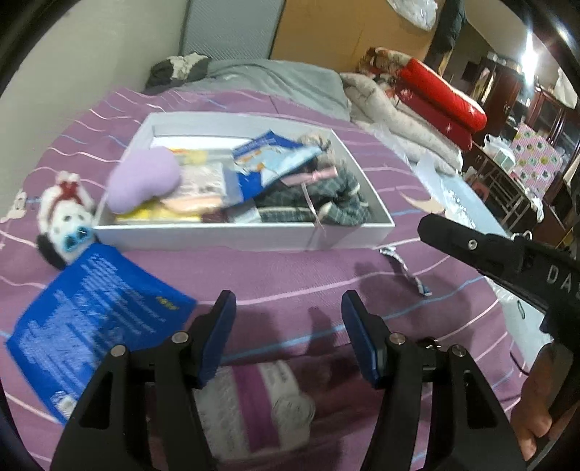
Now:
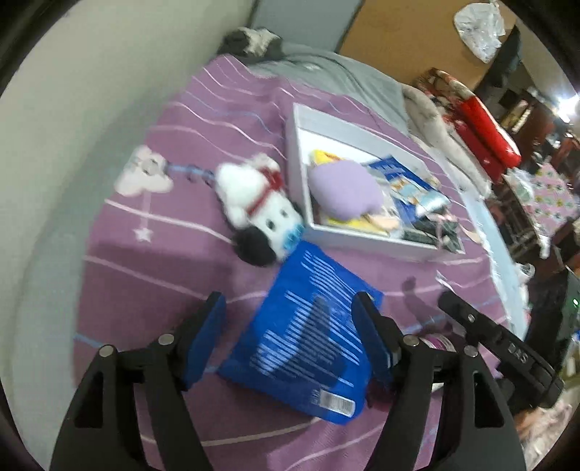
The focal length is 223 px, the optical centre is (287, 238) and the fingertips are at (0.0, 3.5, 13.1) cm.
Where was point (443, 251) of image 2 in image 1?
[331, 229]
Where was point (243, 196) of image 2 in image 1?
[44, 209]
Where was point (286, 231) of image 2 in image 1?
[65, 234]
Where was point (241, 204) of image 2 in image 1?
[44, 216]
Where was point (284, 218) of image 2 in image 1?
[66, 222]
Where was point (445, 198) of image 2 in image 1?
[318, 152]
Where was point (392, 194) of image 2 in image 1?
[229, 169]
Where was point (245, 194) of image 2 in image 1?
[45, 207]
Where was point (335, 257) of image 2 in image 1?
[135, 258]
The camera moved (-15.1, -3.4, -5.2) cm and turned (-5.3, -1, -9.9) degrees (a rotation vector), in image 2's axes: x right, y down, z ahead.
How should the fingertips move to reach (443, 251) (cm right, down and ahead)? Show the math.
Match in image 1: (331, 229)
Lens distortion: too large to triangulate
Estimated depth ≈ 22.4 cm
Right of the camera ≈ 19.1 cm
Down from the camera ≈ 1.6 cm
Offset = (right, down, depth) - fingertips = (19.1, 1.6, 22.4) - (0.0, 3.5, 13.1) = (19.1, -1.9, 9.3) cm
If I closed now, would that point be between the fingertips? no
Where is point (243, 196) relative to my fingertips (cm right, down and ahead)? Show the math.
Match in image 1: (44, 209)
Lens distortion: too large to triangulate
Estimated depth ≈ 14.0 cm
Right of the camera ≈ -2.8 cm
Down from the camera ≈ -2.8 cm
Offset = (right, down, depth) - fingertips = (-2.8, -2.8, 14.0) - (0.0, 3.5, 13.1) = (-2.8, -6.3, 0.9) cm
If I closed now, would that point be between the fingertips? no
